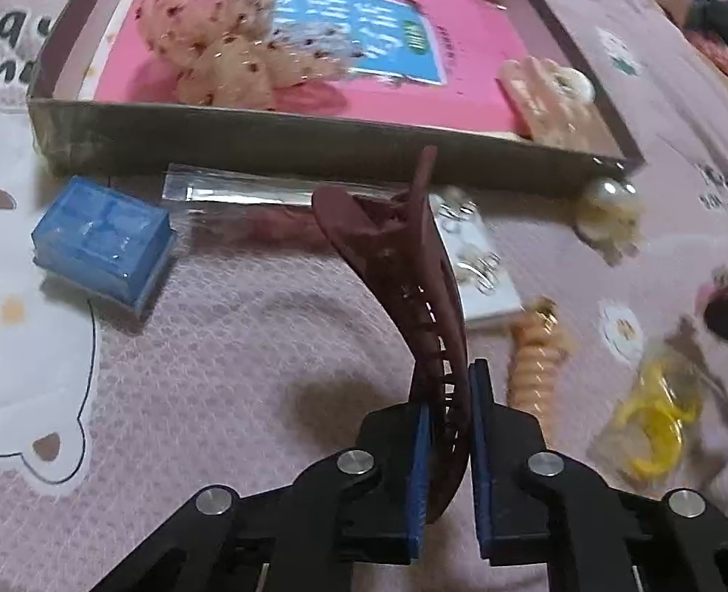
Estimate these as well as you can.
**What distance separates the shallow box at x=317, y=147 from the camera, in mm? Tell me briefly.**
About 163 mm from the camera.

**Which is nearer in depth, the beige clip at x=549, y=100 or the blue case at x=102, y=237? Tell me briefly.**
It's the blue case.

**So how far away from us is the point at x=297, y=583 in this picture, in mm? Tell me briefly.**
54 mm or so.

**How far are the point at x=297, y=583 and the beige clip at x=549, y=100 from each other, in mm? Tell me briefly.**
255 mm

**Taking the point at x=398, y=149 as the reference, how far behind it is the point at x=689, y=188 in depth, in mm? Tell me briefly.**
The point at x=689, y=188 sits 113 mm further back.

